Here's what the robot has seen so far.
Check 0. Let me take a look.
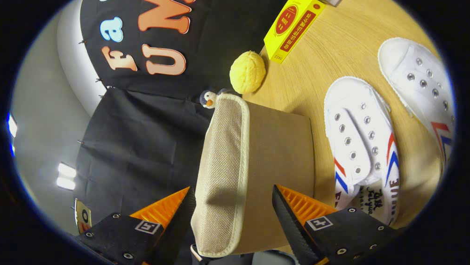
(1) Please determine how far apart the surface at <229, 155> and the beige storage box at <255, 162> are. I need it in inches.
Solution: roughly 1.4 inches
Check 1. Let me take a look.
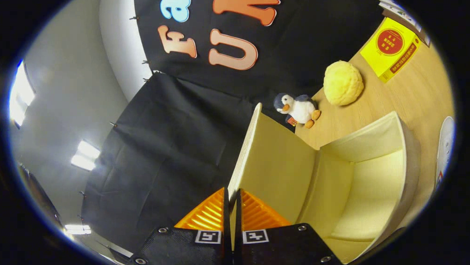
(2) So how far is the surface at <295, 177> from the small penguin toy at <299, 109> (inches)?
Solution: About 20.4 inches apart.
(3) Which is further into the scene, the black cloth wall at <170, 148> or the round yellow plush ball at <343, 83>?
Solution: The farther one is the black cloth wall.
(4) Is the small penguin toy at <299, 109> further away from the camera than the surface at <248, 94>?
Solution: No.
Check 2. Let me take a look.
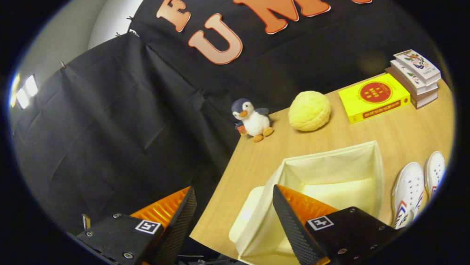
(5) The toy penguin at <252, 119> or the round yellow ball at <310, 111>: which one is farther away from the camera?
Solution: My answer is the toy penguin.
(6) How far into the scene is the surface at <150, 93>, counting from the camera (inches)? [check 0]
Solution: That's 45.9 inches.
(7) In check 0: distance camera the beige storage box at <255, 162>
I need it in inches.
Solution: It's about 7.7 inches away.
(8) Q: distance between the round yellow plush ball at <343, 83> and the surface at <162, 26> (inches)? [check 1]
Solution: My estimate is 41.1 inches.
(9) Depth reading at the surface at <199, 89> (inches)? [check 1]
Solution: 45.8 inches from the camera.
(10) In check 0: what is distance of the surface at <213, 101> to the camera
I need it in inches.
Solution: About 29.5 inches from the camera.
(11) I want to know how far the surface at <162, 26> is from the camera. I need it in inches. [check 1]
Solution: Roughly 26.3 inches.
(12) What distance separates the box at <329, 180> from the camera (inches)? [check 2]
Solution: 12.0 inches or so.
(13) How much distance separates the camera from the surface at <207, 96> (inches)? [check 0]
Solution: It's roughly 28.9 inches from the lens.
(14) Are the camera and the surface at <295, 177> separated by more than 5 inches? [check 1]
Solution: Yes.
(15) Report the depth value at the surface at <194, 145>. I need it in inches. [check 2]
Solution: Estimated at 40.7 inches.
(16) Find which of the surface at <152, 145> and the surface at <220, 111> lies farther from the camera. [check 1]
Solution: The more distant is the surface at <220, 111>.
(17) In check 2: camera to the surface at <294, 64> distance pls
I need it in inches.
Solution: Close to 25.5 inches.
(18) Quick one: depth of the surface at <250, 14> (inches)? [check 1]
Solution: That's 19.5 inches.
